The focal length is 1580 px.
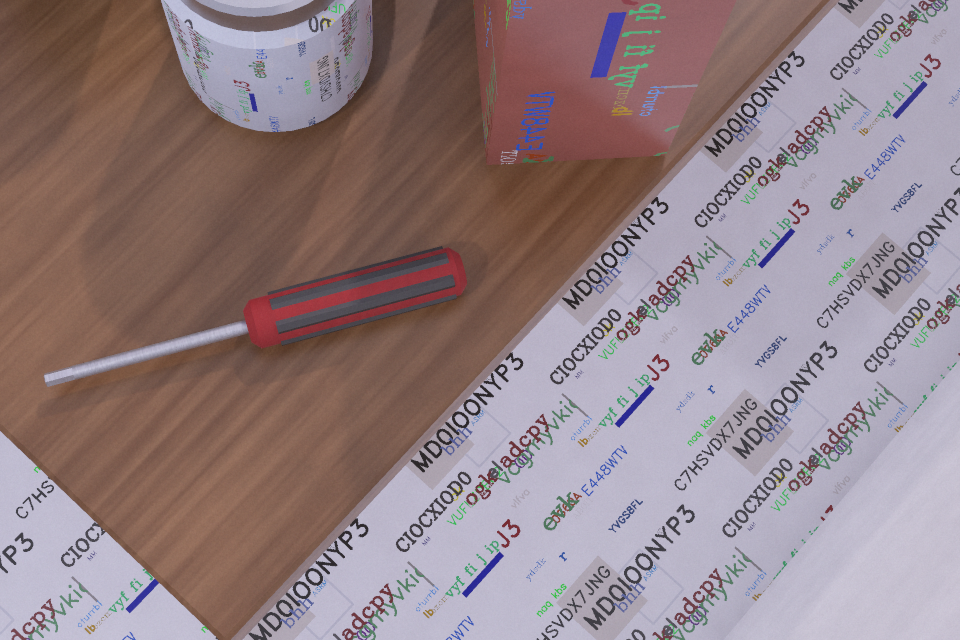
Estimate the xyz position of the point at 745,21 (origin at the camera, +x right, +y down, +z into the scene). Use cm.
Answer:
(10.3, -11.6, 61.5)

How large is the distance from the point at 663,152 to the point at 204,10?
7.25 inches

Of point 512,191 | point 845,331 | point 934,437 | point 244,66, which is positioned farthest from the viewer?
point 845,331

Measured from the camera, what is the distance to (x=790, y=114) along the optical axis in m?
1.51

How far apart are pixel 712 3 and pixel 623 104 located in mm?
77

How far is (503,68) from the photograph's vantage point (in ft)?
1.67

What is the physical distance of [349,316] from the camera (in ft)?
1.84

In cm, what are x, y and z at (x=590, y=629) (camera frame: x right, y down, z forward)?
(9.6, 26.9, 137.7)

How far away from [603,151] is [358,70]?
9.5cm

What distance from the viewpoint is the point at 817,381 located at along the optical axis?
1446mm

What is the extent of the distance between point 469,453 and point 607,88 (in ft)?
2.96

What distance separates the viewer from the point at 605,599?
1384 millimetres

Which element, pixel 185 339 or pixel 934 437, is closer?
pixel 185 339

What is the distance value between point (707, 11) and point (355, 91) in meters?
0.16

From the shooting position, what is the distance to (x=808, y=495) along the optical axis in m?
1.42

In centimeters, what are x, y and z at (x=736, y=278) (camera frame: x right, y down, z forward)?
(23.8, -3.8, 146.7)

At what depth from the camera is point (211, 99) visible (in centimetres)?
57.5

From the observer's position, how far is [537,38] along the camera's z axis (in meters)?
0.49

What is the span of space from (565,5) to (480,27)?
0.12 metres

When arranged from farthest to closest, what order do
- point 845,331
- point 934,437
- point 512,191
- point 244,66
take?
point 845,331 > point 934,437 > point 512,191 > point 244,66

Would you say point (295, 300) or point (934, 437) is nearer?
point (295, 300)

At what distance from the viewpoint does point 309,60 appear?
53.5cm
